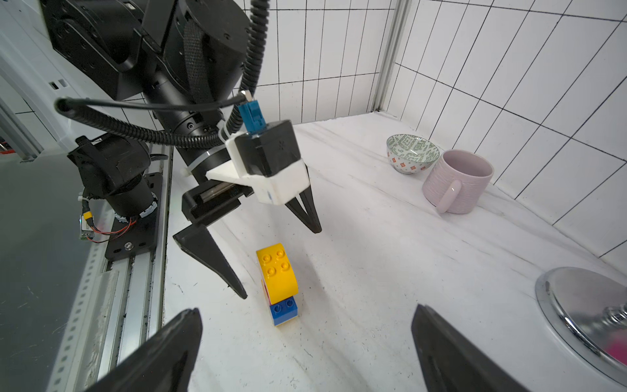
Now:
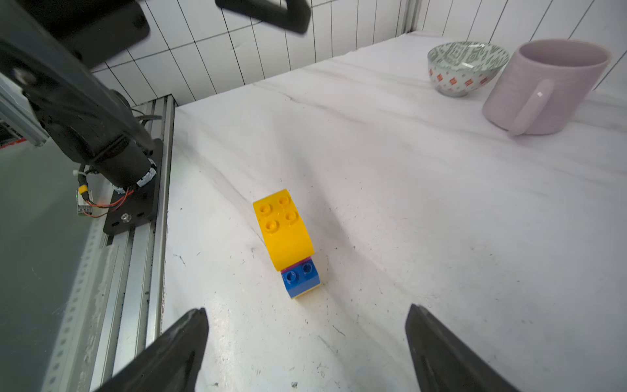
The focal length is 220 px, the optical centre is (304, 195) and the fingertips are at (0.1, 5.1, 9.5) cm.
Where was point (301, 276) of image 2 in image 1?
[285, 309]
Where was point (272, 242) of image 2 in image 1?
[270, 284]
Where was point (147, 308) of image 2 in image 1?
[146, 330]
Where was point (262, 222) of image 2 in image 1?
[264, 268]
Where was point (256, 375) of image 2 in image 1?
[243, 387]
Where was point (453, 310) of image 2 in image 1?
[388, 339]
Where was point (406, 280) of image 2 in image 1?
[359, 316]
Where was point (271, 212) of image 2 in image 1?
[270, 260]
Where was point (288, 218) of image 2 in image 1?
[283, 266]
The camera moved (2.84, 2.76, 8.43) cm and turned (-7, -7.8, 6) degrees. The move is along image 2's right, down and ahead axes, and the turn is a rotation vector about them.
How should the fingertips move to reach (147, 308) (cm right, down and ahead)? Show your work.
In image 1: (146, 330)
Lens distortion: small
Corrected for the turn = (146, 330) rotated by (7, 7.8, -6) degrees = (207, 299)
Parallax in x = 207 - 147 = 60 px
Pixels from centre = 207 - 304 = -97 px
Depth = (focal length * move right - pixels from centre * move ahead) / parallax = (220 * 2.84 - (-97) * 8.43) / 60 = (624.8 - (-817.71)) / 60 = 1442.51 / 60 = 24.0 cm
Right of the camera ≈ -17.1 cm
Down from the camera ≈ 11.5 cm
From the fingertips = (right, down, depth) - fingertips = (-17.1, 11.5, 24.0) - (0.1, 5.1, 9.5) = (-17.2, 6.4, 14.5) cm
Is that point where the fingertips would close? no
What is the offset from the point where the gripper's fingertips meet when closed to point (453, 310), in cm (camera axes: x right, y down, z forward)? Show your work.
In image 1: (388, 339)
Lens distortion: small
Corrected for the turn = (388, 339) rotated by (7, 7.8, -6) degrees = (431, 300)
Parallax in x = 431 - 453 = -22 px
Pixels from centre = 431 - 304 = 127 px
Depth = (focal length * move right - pixels from centre * move ahead) / parallax = (220 * 2.84 - 127 * 8.43) / (-22) = (624.8 - 1070.61) / (-22) = -445.81 / (-22) = 20.3 cm
Right of the camera ≈ 13.8 cm
Down from the camera ≈ 9.8 cm
From the fingertips = (right, down, depth) - fingertips = (13.8, 9.8, 20.3) - (0.1, 5.1, 9.5) = (13.7, 4.7, 10.8) cm
Is that point where the fingertips would close? no
